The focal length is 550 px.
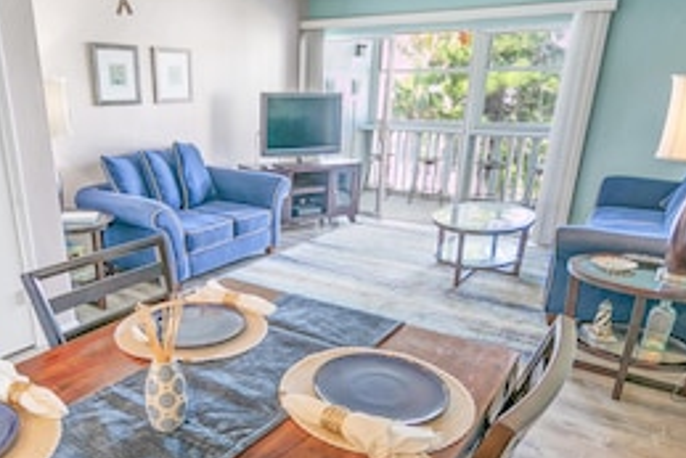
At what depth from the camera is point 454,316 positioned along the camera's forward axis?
3.55 metres

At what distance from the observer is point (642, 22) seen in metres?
4.93

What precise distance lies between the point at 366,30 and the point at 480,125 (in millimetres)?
1538

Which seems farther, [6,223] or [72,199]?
[72,199]

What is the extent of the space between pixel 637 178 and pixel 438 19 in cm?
225

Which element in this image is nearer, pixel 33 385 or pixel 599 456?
pixel 33 385

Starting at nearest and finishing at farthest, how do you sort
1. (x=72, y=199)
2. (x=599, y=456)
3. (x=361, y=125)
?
(x=599, y=456)
(x=72, y=199)
(x=361, y=125)

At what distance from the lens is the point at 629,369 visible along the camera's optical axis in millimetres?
2854

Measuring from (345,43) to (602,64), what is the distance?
8.42 ft

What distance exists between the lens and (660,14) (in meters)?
4.88

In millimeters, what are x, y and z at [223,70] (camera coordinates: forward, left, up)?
(5329, 1222, 1455)

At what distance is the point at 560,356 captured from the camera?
3.54 ft

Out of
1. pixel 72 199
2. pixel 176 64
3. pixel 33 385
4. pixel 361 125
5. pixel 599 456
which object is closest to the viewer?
pixel 33 385

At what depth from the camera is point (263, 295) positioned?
1.73 m

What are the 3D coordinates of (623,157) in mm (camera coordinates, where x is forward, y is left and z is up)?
(5081, -2245, 517)

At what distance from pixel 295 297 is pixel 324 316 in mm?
179

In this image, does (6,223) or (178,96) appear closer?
(6,223)

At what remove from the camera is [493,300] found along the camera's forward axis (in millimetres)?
3839

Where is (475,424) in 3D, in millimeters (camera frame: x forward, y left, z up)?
(1118, -252, -410)

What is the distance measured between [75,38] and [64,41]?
0.30 ft

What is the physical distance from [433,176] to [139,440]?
5959 millimetres

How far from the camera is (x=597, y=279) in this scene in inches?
106

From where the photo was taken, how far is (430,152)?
21.5 ft
